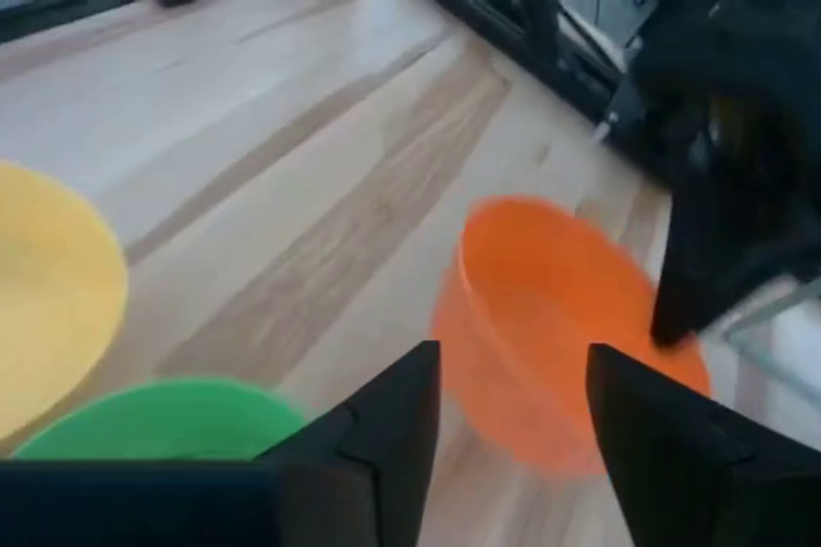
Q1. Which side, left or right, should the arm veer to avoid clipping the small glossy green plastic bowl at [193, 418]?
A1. Right.

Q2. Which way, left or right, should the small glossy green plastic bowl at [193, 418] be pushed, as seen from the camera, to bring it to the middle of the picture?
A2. Right.

